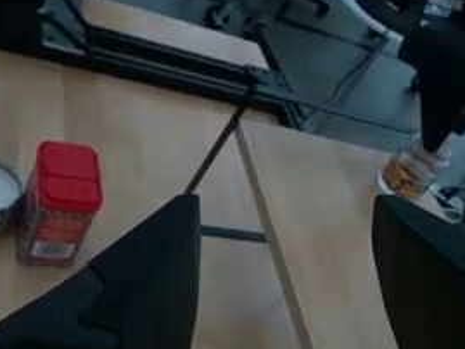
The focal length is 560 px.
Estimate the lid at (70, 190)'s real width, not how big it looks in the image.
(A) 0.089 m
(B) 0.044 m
B
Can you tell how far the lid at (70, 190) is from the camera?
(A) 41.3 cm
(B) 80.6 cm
A
